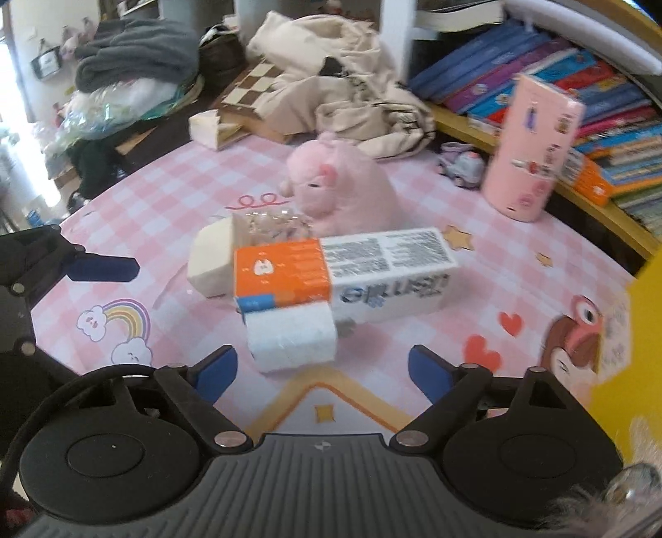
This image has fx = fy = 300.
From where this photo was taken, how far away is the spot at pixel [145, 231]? 0.289 m.
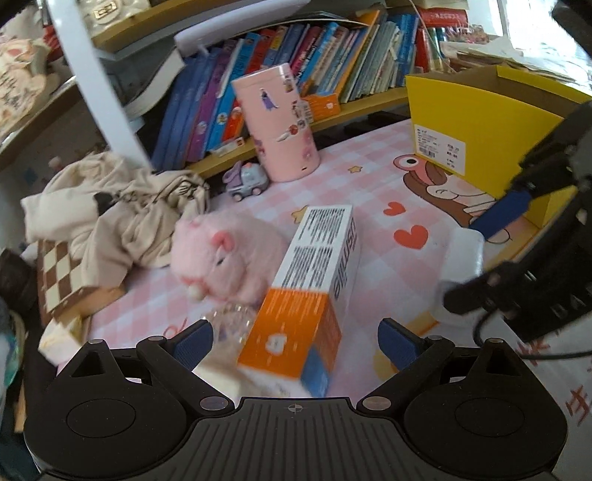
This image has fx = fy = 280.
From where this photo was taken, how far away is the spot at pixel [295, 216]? 0.328 m.
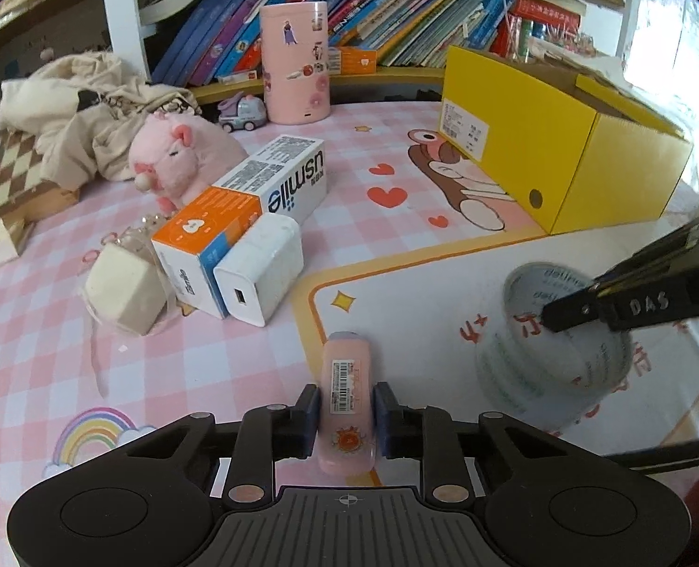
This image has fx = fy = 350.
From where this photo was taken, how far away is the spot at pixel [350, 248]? 0.247 m.
